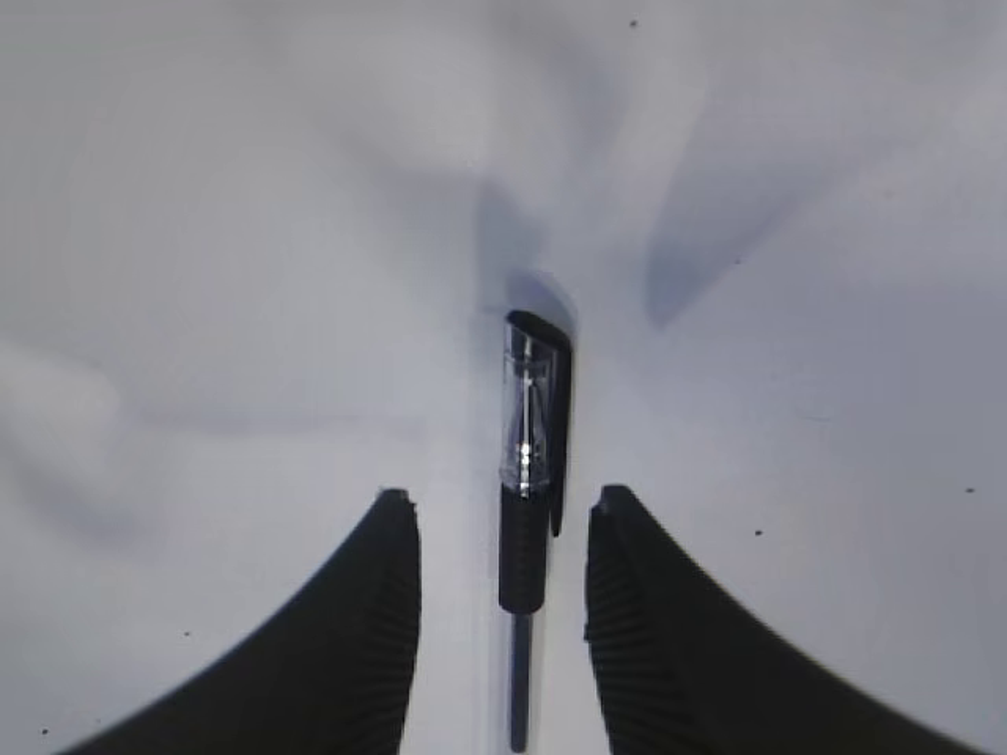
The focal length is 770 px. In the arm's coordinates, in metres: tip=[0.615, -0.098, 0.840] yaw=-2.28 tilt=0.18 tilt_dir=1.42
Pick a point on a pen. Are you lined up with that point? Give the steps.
Pen: at (531, 456)
Spot straight below the gripper: (521, 397)
Error right in the image ≈ 0.003 m
Error up in the image ≈ -0.012 m
Image right, in the arm's axes = (cos(yaw), sin(yaw)) = (cos(-2.28), sin(-2.28)) = (-0.651, -0.759)
Image up, in the arm's axes = (-sin(yaw), cos(yaw)) = (0.759, -0.651)
Move = error right · image right + error up · image up = 0.003 · (-0.651, -0.759) + (-0.012) · (0.759, -0.651) = (-0.011, 0.006) m
New position = tip + move = (0.615, -0.098) + (-0.011, 0.006) = (0.604, -0.092) m
Distance to move = √((-0.011)² + 0.006²) = 0.013 m
Lined up (within 0.02 m)? 0.013 < 0.02, so yes
